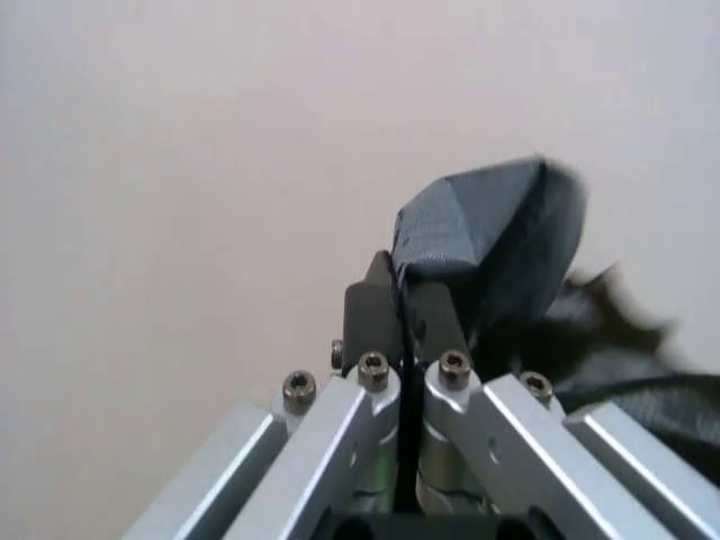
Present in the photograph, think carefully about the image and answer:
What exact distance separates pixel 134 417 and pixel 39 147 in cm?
22.0

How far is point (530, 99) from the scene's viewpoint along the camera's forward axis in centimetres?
45.7

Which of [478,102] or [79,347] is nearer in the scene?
[79,347]

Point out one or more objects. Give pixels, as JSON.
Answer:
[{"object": "bag", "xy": [494, 231]}]

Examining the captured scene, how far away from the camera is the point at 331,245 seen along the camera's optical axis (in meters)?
0.41

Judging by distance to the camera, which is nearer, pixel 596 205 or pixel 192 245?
pixel 192 245

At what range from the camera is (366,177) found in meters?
0.42

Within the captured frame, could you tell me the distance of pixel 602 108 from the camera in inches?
18.86

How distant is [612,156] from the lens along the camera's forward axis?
0.48 meters

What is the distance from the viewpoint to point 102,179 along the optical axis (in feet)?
1.20

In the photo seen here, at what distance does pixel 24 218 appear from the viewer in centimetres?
35.2

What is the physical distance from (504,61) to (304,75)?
0.807 feet

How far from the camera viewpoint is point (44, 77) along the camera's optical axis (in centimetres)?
35.1

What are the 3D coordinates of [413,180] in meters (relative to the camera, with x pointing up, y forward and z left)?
(0.081, 0.431, -0.063)

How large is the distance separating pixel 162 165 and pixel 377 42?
10.04 inches

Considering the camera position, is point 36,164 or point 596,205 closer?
point 36,164

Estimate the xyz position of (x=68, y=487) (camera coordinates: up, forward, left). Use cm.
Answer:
(-16.4, 36.6, 29.6)

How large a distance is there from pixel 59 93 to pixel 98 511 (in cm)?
31.7
